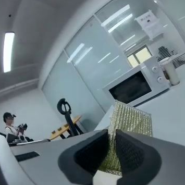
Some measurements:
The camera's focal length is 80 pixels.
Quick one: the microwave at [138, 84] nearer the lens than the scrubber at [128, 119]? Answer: no
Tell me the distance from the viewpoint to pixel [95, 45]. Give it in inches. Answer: 57.3 inches
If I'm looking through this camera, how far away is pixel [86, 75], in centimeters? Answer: 179.2 centimeters
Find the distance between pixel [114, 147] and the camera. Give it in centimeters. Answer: 10.3 centimeters
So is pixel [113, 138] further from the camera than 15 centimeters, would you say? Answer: no
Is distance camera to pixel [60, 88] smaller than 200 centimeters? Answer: no
